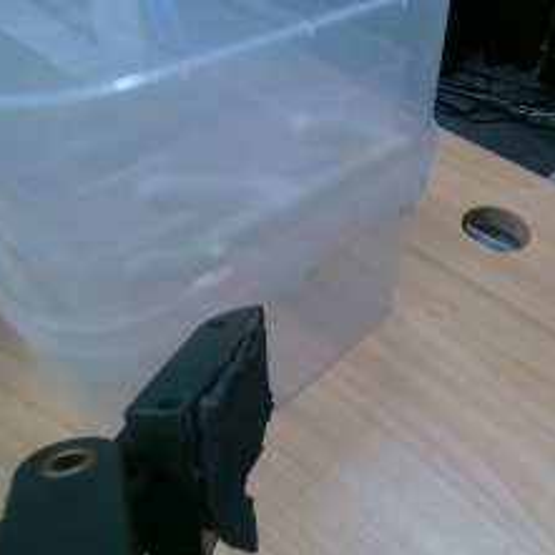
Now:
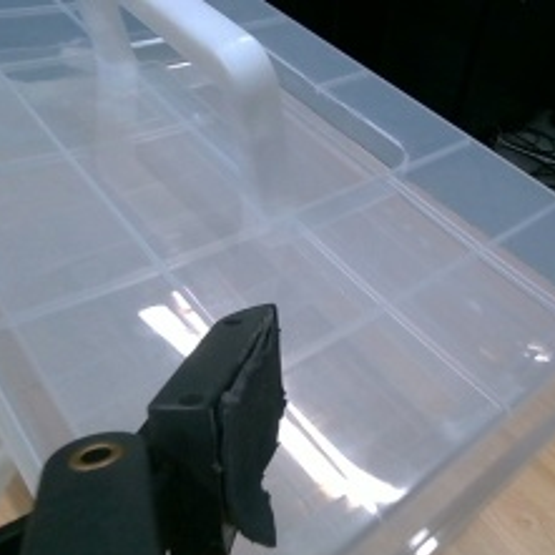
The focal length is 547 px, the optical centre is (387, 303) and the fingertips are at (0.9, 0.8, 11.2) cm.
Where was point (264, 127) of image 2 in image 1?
out of view
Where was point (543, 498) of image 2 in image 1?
[453, 294]
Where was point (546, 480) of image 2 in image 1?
[454, 281]
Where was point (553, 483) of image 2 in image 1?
[462, 282]
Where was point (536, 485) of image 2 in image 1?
[444, 285]
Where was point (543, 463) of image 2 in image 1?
[451, 268]
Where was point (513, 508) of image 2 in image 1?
[425, 303]
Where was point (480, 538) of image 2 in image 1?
[395, 328]
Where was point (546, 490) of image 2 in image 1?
[455, 288]
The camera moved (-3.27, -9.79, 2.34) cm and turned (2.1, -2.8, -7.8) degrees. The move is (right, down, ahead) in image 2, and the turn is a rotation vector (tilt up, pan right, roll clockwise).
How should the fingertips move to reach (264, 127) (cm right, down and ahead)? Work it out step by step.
Same point in image 1: out of view, so can't triangulate
Depth ≈ 19.2 cm
Right of the camera = (x - centre x) · depth / focal length = (264 - 387) · 19.2 / 547 = -4.3 cm
Down from the camera = (y - centre y) · depth / focal length = (127 - 303) · 19.2 / 547 = -6.2 cm
Offset = (right, down, depth) - fingertips = (-4.3, -6.2, 19.2) - (0.9, 0.8, 11.2) = (-5.2, -7.0, 8.0) cm
Between the fingers? no
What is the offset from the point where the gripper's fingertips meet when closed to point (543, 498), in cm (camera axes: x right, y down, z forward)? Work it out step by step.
Same point in image 1: (453, 294)
Lens distortion: small
Corrected for the turn = (453, 294) rotated by (-2.1, 2.8, 7.8) degrees = (480, 325)
Parallax in y = 325 - 498 = -173 px
Pixels from centre = 325 - 303 = 22 px
Depth = (focal length · move down - pixels from centre · move ahead) / parallax = (547 · (-9.79) - 22 · 2.34) / (-173) = (-5355.13 - 51.48) / (-173) = -5406.61 / (-173) = 31.3 cm
Right of the camera = (x - centre x) · depth / focal length = (543 - 387) · 31.3 / 547 = 8.9 cm
Down from the camera = (y - centre y) · depth / focal length = (498 - 303) · 31.3 / 547 = 11.2 cm
Offset = (right, down, depth) - fingertips = (8.9, 11.2, 31.3) - (0.9, 0.8, 11.2) = (8.0, 10.4, 20.1) cm
Between the fingers? no
